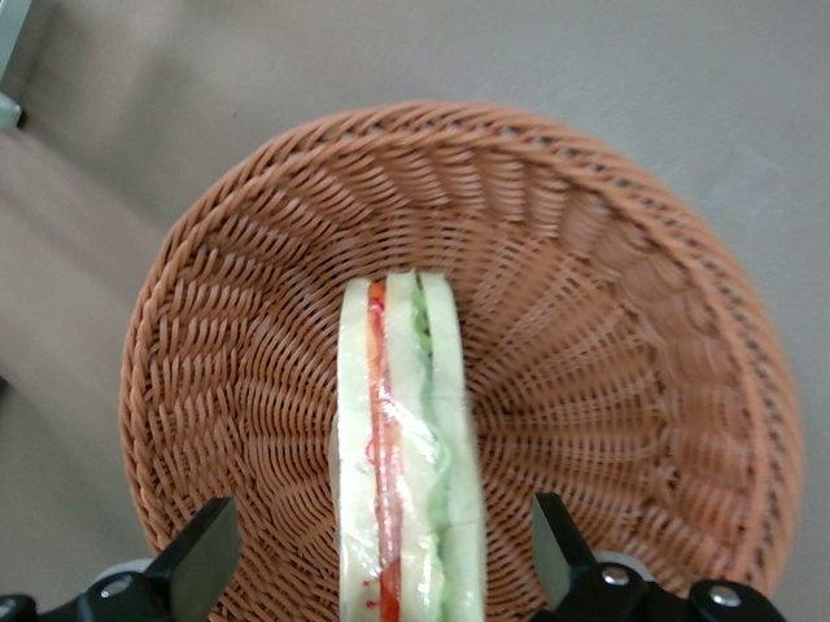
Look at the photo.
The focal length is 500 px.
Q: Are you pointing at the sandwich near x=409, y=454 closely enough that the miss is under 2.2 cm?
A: yes
